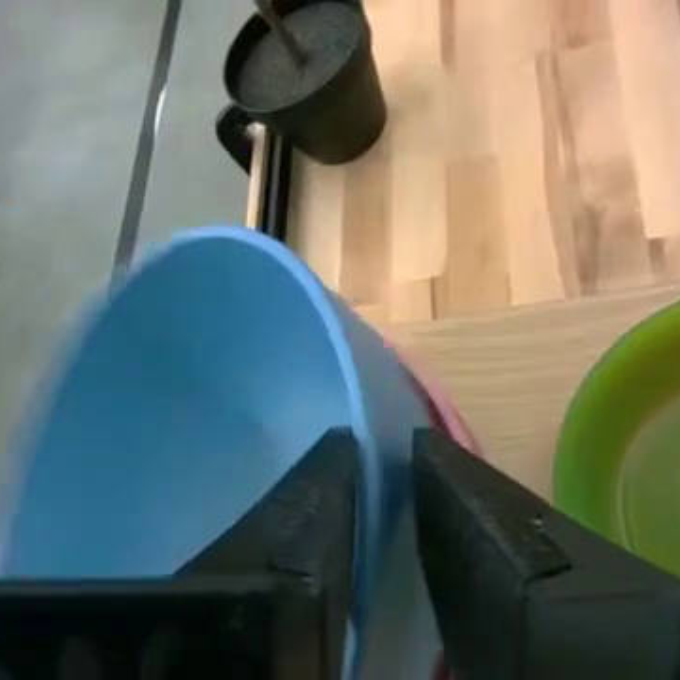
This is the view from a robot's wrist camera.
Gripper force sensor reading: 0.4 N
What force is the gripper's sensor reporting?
The gripper's force sensor is reporting 0.4 N.
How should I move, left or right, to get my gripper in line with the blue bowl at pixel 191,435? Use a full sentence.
The blue bowl at pixel 191,435 lies to the gripper's left.
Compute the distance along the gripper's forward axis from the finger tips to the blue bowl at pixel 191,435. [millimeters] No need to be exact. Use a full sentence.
Along the tool axis, the blue bowl at pixel 191,435 sits beyond the tool tip by 77 mm.
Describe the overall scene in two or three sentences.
A black gripper is holding a light blue, bowl-like container by its rim above a wooden surface. Something pink shows from behind it, and a bright green dish sits off to one side. A dark cup-shaped object stands farther back on the wood, and a smooth grey surface lies beyond the edge.
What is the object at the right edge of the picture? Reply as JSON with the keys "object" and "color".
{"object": "round dish or bowl", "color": "green"}
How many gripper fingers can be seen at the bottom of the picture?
Two gripper fingers can be seen.
